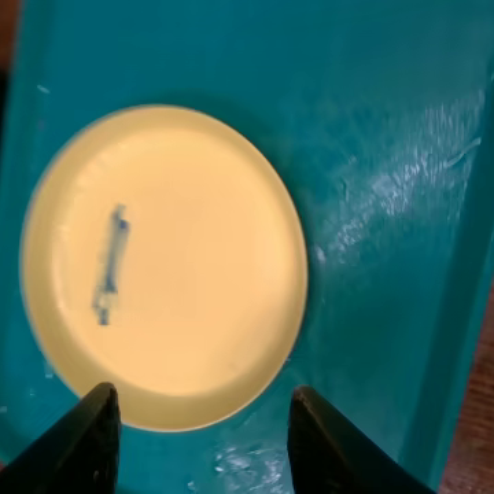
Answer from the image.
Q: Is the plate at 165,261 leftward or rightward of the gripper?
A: left
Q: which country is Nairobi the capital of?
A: Kenya
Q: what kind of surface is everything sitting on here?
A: A scuffed teal tray, with what looks like brown wood visible past its edges.
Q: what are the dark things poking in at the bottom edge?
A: They look like the two black fingers of the gripper.
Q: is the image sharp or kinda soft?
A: A bit soft and blurry
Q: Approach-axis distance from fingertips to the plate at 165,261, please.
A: 0.170 metres
